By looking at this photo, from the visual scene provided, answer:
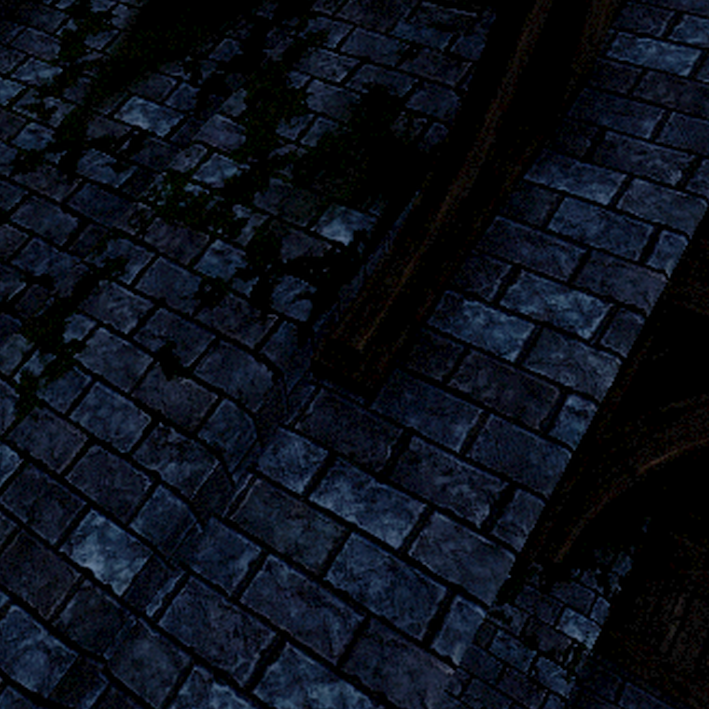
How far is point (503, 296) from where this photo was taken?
250 cm

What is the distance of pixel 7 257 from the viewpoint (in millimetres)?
3008

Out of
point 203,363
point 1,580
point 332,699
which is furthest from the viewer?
point 203,363

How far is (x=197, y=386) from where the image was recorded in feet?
7.59

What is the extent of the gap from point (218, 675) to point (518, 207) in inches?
75.8

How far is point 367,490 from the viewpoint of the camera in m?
2.12

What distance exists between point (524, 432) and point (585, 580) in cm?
319

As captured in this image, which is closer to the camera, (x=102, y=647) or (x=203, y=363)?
(x=102, y=647)

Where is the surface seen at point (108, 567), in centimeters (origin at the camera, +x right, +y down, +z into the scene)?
(-76, 66, 198)

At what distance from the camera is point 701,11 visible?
128 inches

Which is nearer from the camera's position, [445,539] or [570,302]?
[445,539]

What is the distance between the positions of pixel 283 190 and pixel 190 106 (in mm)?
1082

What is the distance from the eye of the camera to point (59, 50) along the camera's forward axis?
12.4ft

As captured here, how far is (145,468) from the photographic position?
2151 mm

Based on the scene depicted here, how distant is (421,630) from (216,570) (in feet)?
1.99

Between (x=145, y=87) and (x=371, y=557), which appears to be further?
(x=145, y=87)

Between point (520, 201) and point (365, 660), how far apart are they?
1729mm

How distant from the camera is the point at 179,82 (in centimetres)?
360

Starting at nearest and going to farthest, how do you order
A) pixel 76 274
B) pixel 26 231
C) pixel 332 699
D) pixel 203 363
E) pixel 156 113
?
pixel 332 699
pixel 203 363
pixel 76 274
pixel 26 231
pixel 156 113

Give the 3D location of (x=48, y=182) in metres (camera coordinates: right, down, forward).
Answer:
(-1.51, -0.84, 3.25)

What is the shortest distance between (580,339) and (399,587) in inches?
40.1

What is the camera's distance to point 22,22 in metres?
3.94

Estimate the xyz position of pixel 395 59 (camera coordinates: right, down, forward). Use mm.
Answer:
(142, -1254, 3176)
